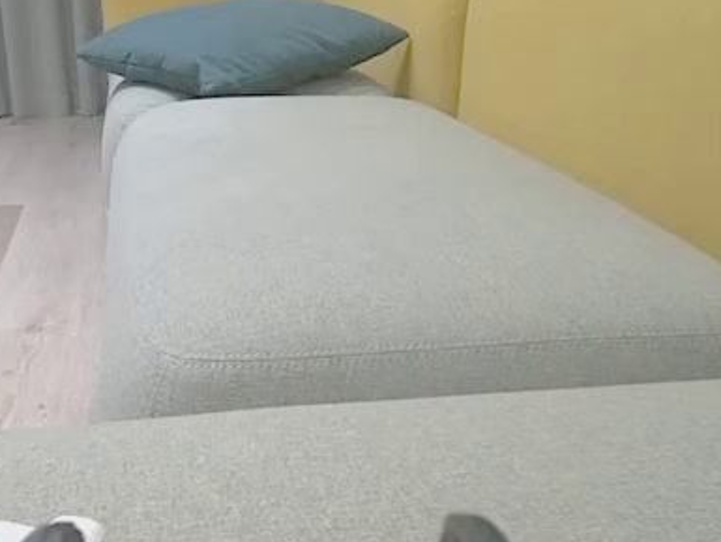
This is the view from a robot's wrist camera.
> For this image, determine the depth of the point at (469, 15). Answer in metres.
1.711 metres from the camera.
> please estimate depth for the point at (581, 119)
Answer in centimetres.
Its depth is about 126.5 centimetres.
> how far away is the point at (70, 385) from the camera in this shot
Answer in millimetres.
I'd say 1369 millimetres.
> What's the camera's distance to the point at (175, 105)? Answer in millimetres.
1620 millimetres or so.
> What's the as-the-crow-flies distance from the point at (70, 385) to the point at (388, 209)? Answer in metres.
That's roughly 0.700 metres.
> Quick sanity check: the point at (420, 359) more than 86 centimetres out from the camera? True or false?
False.
